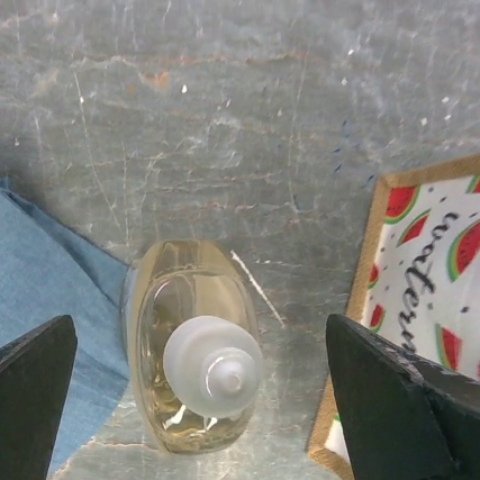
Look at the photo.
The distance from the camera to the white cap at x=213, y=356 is 129 millimetres.
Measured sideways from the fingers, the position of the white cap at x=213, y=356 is 4 millimetres to the right.
